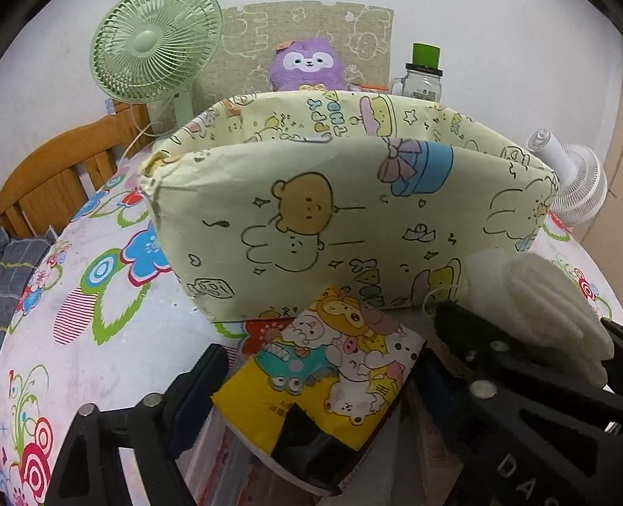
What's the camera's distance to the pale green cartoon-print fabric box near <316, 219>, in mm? 88 mm
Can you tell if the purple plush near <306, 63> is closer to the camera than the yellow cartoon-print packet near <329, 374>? no
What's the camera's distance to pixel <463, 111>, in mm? 517 mm
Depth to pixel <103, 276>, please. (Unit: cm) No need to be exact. 17 cm
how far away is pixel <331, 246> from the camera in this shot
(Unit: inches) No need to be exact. 4 in
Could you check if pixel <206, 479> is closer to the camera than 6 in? yes
